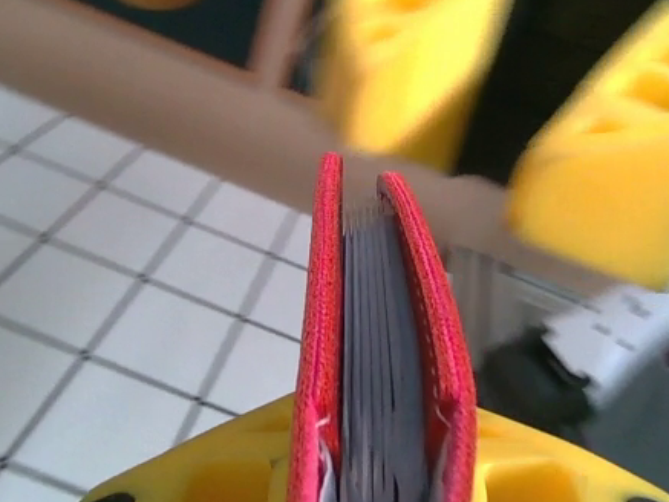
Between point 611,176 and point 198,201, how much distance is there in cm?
63.1

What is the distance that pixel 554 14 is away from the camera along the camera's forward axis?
0.15 meters

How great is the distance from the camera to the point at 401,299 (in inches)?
3.06

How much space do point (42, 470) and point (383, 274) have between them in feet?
1.41

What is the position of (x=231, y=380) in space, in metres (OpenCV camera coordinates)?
(-0.087, 0.110, 0.530)

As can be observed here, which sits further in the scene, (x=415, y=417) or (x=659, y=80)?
(x=659, y=80)

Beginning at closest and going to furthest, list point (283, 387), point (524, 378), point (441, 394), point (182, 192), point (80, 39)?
point (441, 394) < point (524, 378) < point (283, 387) < point (182, 192) < point (80, 39)

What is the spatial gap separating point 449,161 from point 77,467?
38.9 cm

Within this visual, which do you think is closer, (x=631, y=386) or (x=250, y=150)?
(x=631, y=386)

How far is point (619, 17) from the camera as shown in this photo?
141 mm

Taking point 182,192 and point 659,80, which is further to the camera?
point 182,192

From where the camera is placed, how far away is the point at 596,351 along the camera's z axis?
0.43 metres

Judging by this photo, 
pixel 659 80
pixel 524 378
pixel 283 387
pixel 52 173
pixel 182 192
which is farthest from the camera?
pixel 182 192

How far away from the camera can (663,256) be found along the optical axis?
10.0 centimetres

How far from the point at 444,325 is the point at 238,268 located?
0.57 metres

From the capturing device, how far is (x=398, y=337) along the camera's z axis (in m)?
0.07

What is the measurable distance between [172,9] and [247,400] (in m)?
0.46

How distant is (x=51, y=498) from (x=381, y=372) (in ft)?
1.40

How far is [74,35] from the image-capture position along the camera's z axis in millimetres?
740

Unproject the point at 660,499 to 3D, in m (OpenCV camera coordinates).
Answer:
(0.035, 0.027, 0.065)

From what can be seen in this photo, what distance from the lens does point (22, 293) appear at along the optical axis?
527mm

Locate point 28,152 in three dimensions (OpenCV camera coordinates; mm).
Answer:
(-330, -107, 658)

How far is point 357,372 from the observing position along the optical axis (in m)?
0.07
